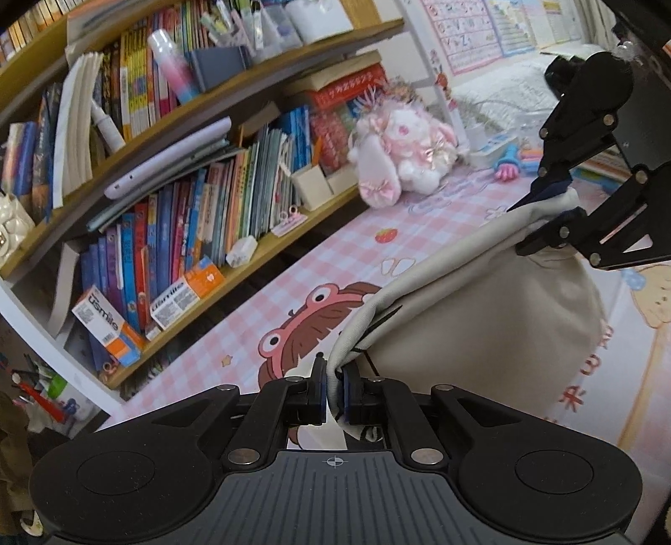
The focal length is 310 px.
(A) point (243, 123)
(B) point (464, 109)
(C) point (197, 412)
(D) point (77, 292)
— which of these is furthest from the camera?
(B) point (464, 109)

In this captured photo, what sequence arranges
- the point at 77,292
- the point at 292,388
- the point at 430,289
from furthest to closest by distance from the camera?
the point at 77,292 > the point at 430,289 > the point at 292,388

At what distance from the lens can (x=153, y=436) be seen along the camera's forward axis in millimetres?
60

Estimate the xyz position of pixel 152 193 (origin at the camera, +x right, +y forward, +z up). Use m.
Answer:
(-0.319, 0.458, 0.164)

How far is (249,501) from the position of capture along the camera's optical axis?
46 millimetres

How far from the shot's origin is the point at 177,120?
38.4 cm

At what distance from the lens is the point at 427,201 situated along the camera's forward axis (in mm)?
504

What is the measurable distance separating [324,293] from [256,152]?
0.303 m

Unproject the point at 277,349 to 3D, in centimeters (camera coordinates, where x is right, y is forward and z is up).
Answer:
(-7.5, 39.0, -7.7)

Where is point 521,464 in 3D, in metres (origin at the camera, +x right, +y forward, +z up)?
(0.039, 0.050, -0.037)

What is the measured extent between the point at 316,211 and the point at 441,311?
45.6 cm

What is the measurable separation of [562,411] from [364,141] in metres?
0.494

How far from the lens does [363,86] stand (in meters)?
0.589

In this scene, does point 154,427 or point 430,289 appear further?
point 430,289

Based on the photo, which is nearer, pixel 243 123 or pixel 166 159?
pixel 166 159

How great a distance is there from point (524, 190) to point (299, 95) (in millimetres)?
476

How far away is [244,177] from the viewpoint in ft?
1.747

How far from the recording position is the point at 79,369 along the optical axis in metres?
0.387

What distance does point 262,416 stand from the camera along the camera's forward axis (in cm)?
7.6

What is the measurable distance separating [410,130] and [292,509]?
0.555 metres

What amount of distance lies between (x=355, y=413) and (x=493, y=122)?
609mm

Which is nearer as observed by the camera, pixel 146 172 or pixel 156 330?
pixel 146 172

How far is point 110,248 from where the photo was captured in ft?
1.444
